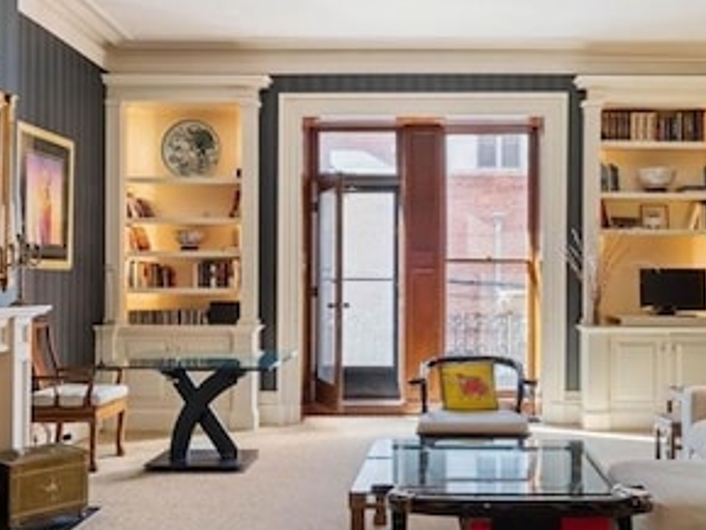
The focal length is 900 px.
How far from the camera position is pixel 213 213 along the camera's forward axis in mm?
7564

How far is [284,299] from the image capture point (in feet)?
23.4

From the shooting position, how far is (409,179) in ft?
26.0

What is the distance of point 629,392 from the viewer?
265 inches

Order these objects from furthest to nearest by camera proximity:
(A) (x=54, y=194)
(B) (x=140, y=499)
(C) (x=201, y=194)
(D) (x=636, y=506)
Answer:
(C) (x=201, y=194) → (A) (x=54, y=194) → (B) (x=140, y=499) → (D) (x=636, y=506)

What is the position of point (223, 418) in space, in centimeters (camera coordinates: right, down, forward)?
(-97, 118, 699)

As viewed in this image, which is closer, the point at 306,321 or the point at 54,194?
the point at 54,194

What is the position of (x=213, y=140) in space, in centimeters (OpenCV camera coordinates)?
(-112, -102, 746)

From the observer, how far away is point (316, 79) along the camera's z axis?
715cm

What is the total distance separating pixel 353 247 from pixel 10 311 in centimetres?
387

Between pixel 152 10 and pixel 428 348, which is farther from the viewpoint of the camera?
pixel 428 348

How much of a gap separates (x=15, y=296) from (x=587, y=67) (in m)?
4.43

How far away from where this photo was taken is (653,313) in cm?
686

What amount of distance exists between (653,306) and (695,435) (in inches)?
89.1

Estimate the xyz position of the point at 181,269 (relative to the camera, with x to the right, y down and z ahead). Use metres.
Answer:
(-1.37, 0.04, 7.47)

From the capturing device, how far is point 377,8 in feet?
19.7

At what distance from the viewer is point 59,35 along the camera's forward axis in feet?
20.4

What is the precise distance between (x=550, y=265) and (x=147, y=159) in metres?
3.41

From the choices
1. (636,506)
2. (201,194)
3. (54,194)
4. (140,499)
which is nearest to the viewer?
(636,506)

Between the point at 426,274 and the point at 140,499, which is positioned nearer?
the point at 140,499

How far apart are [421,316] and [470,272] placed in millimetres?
591

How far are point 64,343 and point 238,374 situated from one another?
1571 mm

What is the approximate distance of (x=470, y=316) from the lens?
26.2ft
